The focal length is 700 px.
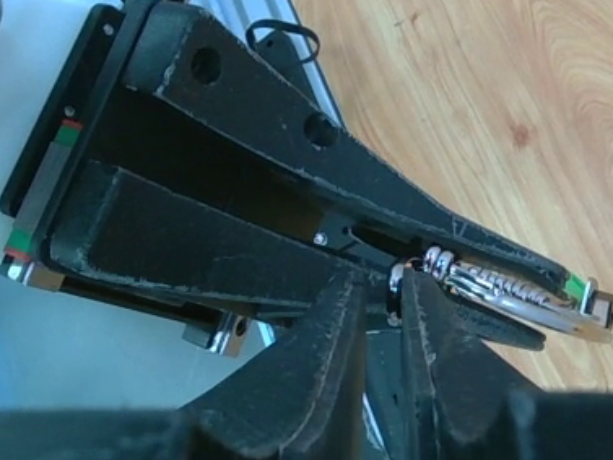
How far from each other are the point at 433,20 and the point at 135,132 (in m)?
0.405

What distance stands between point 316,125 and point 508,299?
0.066m

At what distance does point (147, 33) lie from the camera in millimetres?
147

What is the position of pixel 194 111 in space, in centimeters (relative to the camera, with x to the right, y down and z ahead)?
(-2.3, -2.5, 14.7)

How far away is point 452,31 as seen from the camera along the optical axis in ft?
1.637

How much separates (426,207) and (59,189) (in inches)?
3.29

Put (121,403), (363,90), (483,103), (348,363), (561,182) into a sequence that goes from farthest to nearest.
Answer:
1. (121,403)
2. (363,90)
3. (483,103)
4. (561,182)
5. (348,363)

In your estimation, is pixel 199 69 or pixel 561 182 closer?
pixel 199 69

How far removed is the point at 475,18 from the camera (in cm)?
49.0

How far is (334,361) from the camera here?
9.5 cm

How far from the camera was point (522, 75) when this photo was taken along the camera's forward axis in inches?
18.24

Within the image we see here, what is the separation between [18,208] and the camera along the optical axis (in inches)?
5.83

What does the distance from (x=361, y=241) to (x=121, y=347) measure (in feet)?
1.649

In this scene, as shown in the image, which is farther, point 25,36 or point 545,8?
point 545,8

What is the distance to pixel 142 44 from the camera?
5.79 inches

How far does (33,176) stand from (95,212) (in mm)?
19

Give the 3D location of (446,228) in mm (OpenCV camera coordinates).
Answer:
(35, 0, 173)

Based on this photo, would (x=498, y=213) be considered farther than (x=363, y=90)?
No

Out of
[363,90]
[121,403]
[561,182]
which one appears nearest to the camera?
[561,182]

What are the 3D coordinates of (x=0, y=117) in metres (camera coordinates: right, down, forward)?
(-0.060, -0.022, 0.145)

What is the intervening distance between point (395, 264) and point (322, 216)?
0.89 inches

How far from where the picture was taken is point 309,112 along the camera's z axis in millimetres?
163

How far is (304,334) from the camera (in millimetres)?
105
